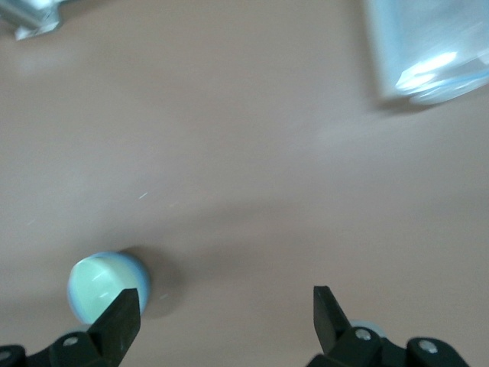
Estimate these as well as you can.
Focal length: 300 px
**Question:** How should I move, left or right, to get my gripper in line with the mint bowl near column 98, row 287? Answer in JSON.
**Answer:** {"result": "left"}

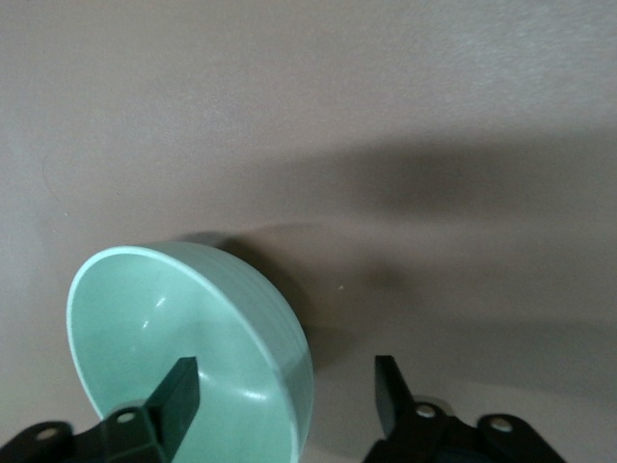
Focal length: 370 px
**Question:** How should I move, left or right, to get my gripper in line with the green bowl near column 183, row 347? Answer in JSON.
**Answer:** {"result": "left"}

